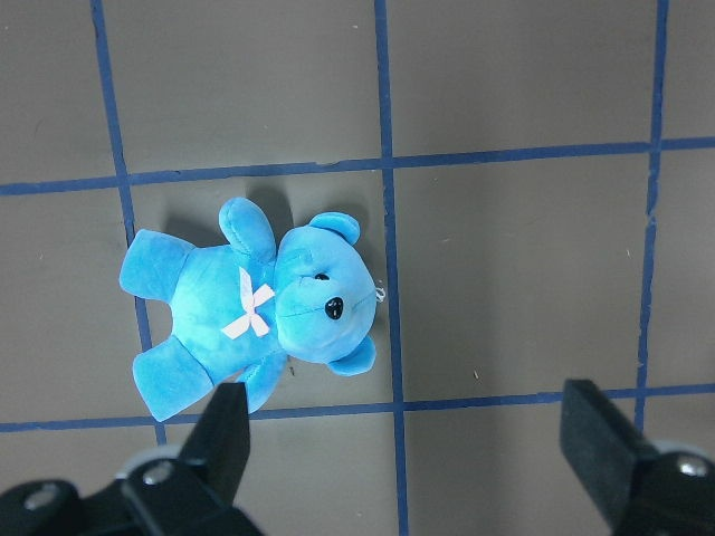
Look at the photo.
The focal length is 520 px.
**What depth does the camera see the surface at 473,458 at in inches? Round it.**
approx. 20 in

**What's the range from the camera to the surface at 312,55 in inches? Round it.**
approx. 18 in

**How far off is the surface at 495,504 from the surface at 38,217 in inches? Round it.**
approx. 20 in

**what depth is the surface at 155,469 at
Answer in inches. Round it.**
approx. 4 in

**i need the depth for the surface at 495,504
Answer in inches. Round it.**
approx. 20 in

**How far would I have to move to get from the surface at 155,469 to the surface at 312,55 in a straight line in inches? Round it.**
approx. 16 in

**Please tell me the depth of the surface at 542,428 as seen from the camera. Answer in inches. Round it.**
approx. 20 in

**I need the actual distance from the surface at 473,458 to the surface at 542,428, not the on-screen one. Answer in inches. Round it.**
approx. 3 in

